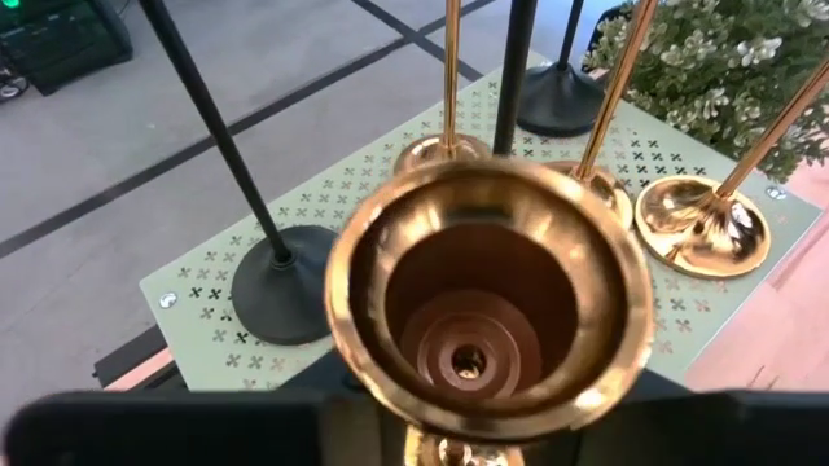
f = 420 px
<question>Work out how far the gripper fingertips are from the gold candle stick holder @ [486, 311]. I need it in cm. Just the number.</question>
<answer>2.5</answer>
